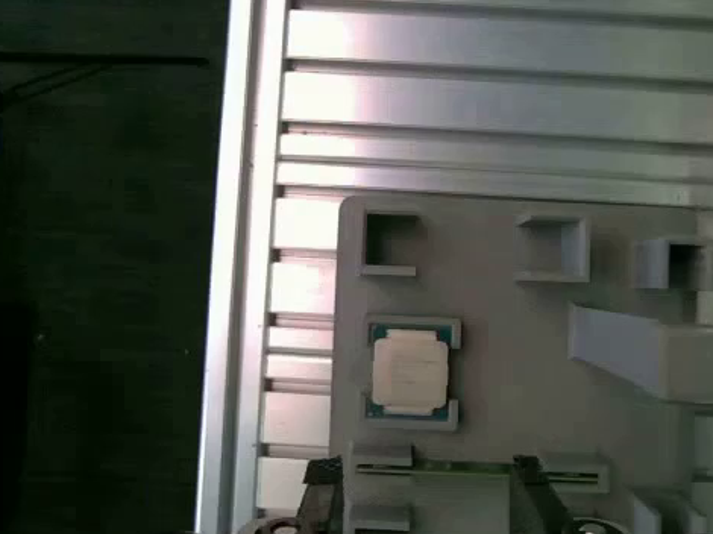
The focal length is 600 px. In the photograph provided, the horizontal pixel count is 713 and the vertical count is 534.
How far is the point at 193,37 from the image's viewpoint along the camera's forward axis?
1071 millimetres

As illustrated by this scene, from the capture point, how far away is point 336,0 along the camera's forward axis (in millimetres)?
199

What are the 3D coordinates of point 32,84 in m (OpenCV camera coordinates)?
(-0.579, -0.328, 1.088)

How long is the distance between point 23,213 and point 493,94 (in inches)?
43.09

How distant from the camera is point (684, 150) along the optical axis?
23.3 centimetres

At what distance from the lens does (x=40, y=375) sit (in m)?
1.073

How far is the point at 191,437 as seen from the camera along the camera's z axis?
3.443ft

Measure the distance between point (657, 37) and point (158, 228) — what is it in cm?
98.1

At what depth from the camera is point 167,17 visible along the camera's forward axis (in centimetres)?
107.7

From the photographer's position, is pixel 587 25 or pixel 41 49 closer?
pixel 587 25

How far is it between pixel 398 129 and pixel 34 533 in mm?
1155

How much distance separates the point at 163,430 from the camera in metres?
1.054

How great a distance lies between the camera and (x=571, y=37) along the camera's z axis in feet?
0.634

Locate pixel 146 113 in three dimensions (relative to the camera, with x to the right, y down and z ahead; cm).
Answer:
(-37.1, -27.3, 107.3)

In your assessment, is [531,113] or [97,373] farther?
[97,373]

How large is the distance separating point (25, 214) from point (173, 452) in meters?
0.494

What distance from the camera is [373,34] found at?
0.198 meters

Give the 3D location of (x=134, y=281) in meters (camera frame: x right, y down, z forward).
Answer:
(-0.385, 0.024, 1.066)

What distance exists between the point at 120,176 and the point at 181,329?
0.956 ft

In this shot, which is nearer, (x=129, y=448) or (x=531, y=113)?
(x=531, y=113)

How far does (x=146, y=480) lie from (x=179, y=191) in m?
0.498
